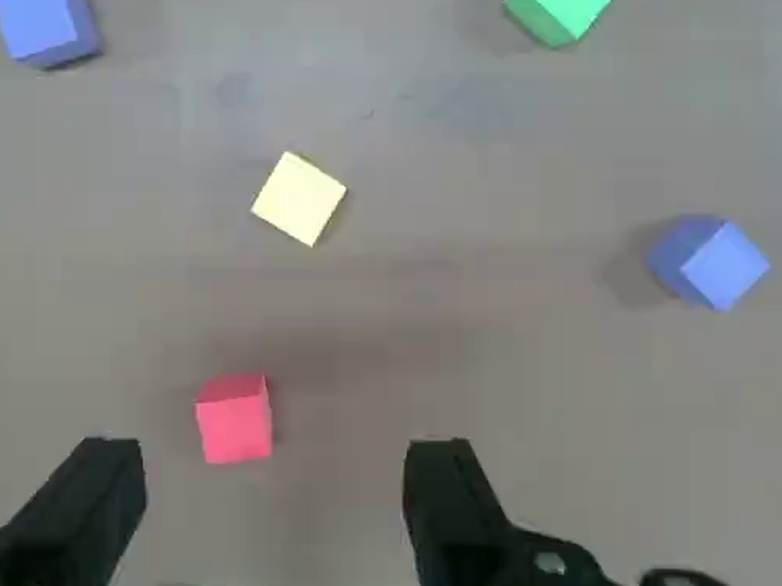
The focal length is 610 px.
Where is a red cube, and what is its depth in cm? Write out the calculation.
Location: (234, 420)
Endpoints: (230, 374), (238, 463)
Apparent size = sqrt((238 - 230)**2 + (463 - 374)**2) = 89 px
True size ~ 8.7 cm
Distance = focal length * true size / apparent size = 610 * 8.7 / 89 = 59.6 cm
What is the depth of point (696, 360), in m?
0.616
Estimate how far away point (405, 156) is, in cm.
57.6
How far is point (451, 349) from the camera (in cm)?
61.2
